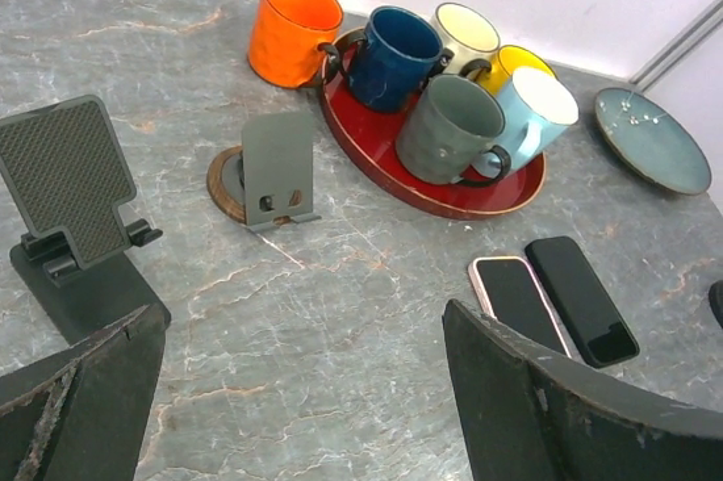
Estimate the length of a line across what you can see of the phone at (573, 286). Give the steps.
Physical span ≈ 14.9 cm
Endpoints: (547, 238), (616, 362)
Apparent span = √((616 − 547)² + (362 − 238)²) = 142 px
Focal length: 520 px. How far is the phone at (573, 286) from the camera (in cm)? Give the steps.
Distance = focal length × physical span ÷ apparent span = 520 × 14.9 ÷ 142 = 54.6 cm
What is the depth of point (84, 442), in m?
0.098
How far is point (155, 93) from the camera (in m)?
0.511
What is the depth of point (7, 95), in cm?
45.2
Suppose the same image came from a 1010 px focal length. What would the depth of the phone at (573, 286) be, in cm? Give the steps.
Distance = focal length × physical span ÷ apparent span = 1010 × 14.9 ÷ 142 = 106.0 cm
